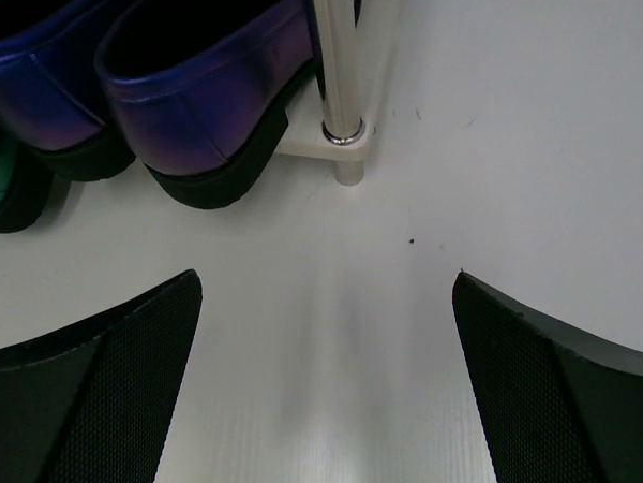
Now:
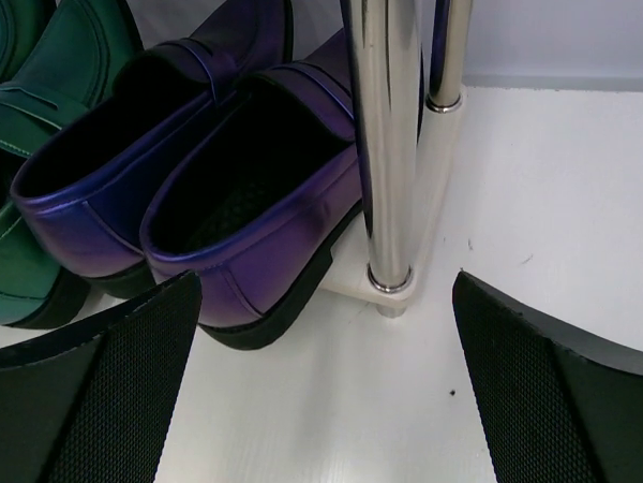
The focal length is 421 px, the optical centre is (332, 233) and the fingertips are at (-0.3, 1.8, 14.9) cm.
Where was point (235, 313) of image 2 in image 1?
[198, 156]
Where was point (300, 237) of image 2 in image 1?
[254, 80]
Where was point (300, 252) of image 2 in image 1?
[256, 98]
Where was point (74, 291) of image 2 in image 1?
[34, 187]
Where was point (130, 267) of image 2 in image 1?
[90, 138]
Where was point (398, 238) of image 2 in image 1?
[348, 88]
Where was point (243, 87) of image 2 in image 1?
out of view
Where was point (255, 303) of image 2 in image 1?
[218, 142]
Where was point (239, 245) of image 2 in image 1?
[196, 71]
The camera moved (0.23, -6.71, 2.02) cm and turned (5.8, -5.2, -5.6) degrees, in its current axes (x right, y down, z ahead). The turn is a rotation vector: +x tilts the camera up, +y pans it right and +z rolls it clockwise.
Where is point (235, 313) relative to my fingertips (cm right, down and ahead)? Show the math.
Same point in image 1: (198, 156)
Lens distortion: small
With the camera's turn undone = (198, 156) rotated by (-5.8, 5.2, 5.6) degrees = (246, 190)
Disparity in y = 190 - 313 = -123 px
Pixels from centre = 190 - 233 = -43 px
Depth = (focal length * move down - pixels from centre * move ahead) / disparity = (421 * (-6.71) - (-43) * 2.02) / (-123) = (-2824.91 - (-86.86)) / (-123) = -2738.05 / (-123) = 22.3 cm
Right of the camera = (x - centre x) * depth / focal length = (235 - 332) * 22.3 / 421 = -5.1 cm
Down from the camera = (y - centre y) * depth / focal length = (313 - 233) * 22.3 / 421 = 4.2 cm
From the fingertips = (right, down, depth) - fingertips = (-5.1, 4.2, 22.3) - (-0.3, 1.8, 14.9) = (-4.8, 2.4, 7.4) cm
Between the fingers? no
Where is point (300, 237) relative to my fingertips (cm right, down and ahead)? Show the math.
Same point in image 1: (254, 80)
Lens distortion: small
With the camera's turn undone = (254, 80) rotated by (-5.8, 5.2, 5.6) degrees = (307, 123)
Disparity in y = 123 - 237 = -114 px
Pixels from centre = 123 - 233 = -110 px
Depth = (focal length * move down - pixels from centre * move ahead) / disparity = (421 * (-6.71) - (-110) * 2.02) / (-114) = (-2824.91 - (-222.2)) / (-114) = -2602.71 / (-114) = 22.8 cm
Right of the camera = (x - centre x) * depth / focal length = (300 - 332) * 22.8 / 421 = -1.7 cm
Down from the camera = (y - centre y) * depth / focal length = (237 - 233) * 22.8 / 421 = 0.2 cm
From the fingertips = (right, down, depth) - fingertips = (-1.7, 0.2, 22.8) - (-0.3, 1.8, 14.9) = (-1.4, -1.6, 7.9) cm
Between the fingers? no
